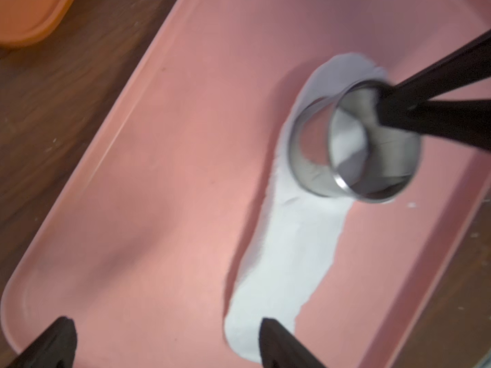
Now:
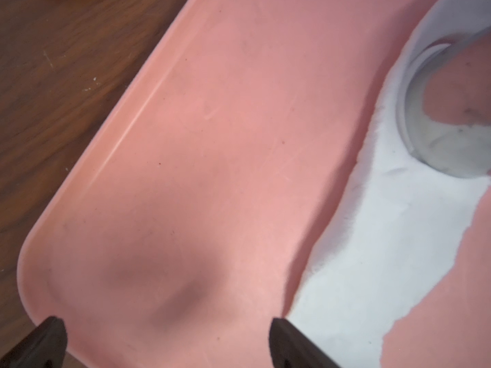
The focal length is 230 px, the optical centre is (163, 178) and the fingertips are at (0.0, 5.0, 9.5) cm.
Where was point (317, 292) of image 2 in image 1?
[244, 296]
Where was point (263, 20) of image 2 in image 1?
[191, 87]
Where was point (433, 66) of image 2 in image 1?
[307, 122]
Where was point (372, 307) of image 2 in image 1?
[284, 300]
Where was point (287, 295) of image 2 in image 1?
[225, 300]
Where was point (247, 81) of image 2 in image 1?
[181, 137]
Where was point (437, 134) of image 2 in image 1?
[316, 171]
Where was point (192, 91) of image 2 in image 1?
[138, 147]
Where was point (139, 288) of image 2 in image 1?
[109, 310]
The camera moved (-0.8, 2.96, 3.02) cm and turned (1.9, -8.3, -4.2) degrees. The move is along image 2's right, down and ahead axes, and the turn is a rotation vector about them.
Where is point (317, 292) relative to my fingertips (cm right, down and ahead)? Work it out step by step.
Same point in image 1: (244, 296)
Lens distortion: small
Corrected for the turn = (244, 296) rotated by (-1.9, 8.3, 4.2) degrees = (276, 321)
Disparity in x = 276 - 317 = -41 px
Pixels from centre = 276 - 163 = 113 px
Depth = (focal length * move right - pixels from centre * move ahead) / disparity = (230 * (-0.8) - 113 * 3.02) / (-41) = (-184 - 341.26) / (-41) = -525.26 / (-41) = 12.8 cm
Right of the camera: about 8.5 cm
Down from the camera: about 5.9 cm
From the fingertips = (right, down, depth) - fingertips = (8.5, 5.9, 12.8) - (0.0, 5.0, 9.5) = (8.5, 0.9, 3.3) cm
Would the fingertips close on that exact spot? no
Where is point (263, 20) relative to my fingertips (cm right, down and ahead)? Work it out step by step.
Same point in image 1: (191, 87)
Lens distortion: small
Corrected for the turn = (191, 87) rotated by (-1.9, 8.3, 4.2) degrees = (232, 97)
Disparity in y = 97 - 20 = 77 px
Pixels from centre = 97 - 178 = -81 px
Depth = (focal length * move down - pixels from centre * move ahead) / disparity = (230 * 2.96 - (-81) * 3.02) / 77 = (680.8 - (-244.62)) / 77 = 925.42 / 77 = 12.0 cm
Right of the camera: about 5.2 cm
Down from the camera: about -7.7 cm
From the fingertips = (right, down, depth) - fingertips = (5.2, -7.7, 12.0) - (0.0, 5.0, 9.5) = (5.2, -12.7, 2.5) cm
Would the fingertips close on that exact spot? no
